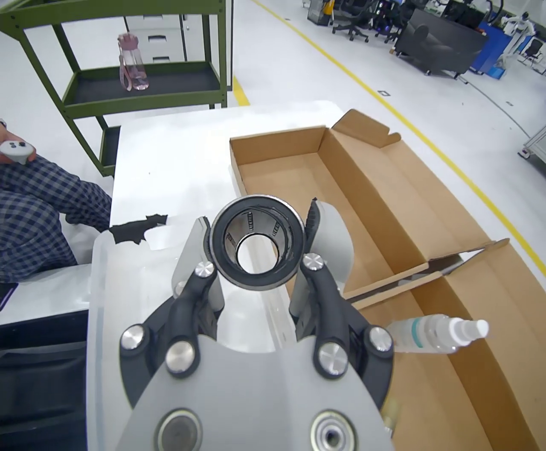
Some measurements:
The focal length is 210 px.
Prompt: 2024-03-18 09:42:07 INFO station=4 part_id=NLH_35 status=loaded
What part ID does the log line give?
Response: NLH_35

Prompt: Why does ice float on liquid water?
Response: Ice is less dense than liquid water because its molecules are spaced further apart in the frozen structure.

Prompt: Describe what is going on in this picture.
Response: A two-fingered gripper holds a dark, hollow cylindrical part above a white table. Open cardboard boxes sit to the right, one with a white-capped bottle in it, and a green cart with a pink bottle stands behind the table. A person in checked clothing is partly visible at the left.

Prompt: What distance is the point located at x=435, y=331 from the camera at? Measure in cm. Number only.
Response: 19.3

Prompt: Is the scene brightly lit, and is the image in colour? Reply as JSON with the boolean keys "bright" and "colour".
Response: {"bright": true, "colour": true}

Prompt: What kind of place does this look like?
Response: A lab or workshop

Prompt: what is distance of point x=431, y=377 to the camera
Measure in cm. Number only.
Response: 25.1

